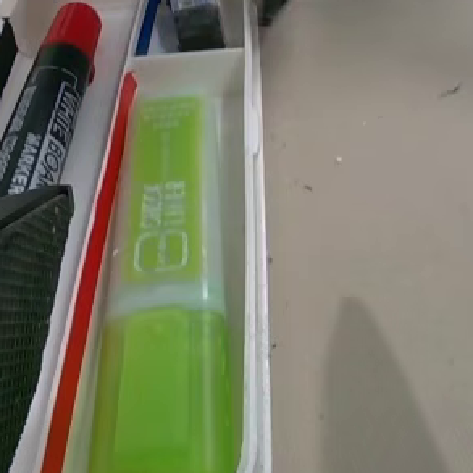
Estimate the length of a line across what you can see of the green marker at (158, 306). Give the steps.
Physical span ≈ 2.6 cm
Endpoints: (107, 306), (225, 306)
Span in pixels = 225 - 107 = 118 px
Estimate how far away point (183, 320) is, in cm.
13.5
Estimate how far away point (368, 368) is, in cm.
14.7
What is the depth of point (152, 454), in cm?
11.7
